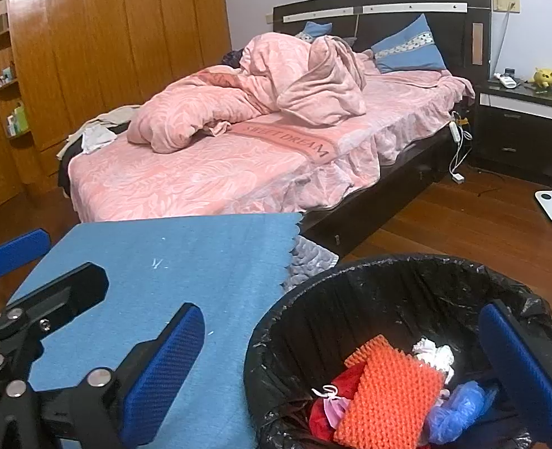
How far back from the lens is the blue plastic wad @ (455, 412)?
Answer:
304 mm
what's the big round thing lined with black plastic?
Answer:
It's a trash bin with a black bag in it.
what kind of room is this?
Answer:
a bedroom
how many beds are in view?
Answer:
one
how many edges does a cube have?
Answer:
12 edges
